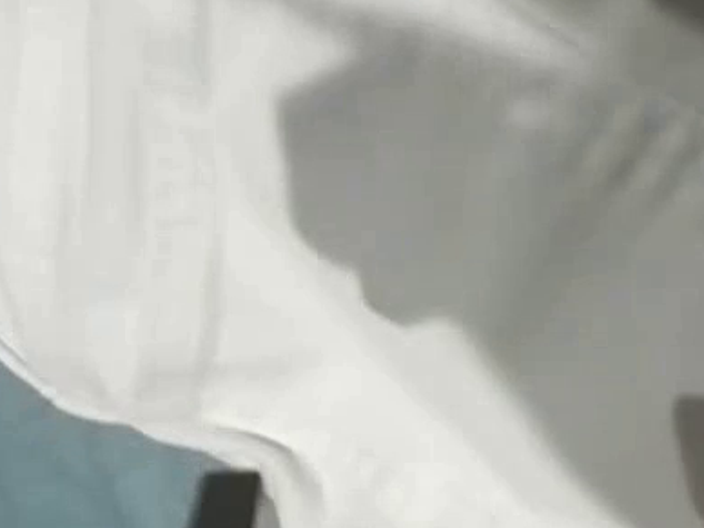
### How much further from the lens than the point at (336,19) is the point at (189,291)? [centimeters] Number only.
4.5

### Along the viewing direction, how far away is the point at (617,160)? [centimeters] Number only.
23.8

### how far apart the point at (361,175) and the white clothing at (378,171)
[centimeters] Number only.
0.4

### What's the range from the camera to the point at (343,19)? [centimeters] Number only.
24.4

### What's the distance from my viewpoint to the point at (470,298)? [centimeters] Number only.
26.5

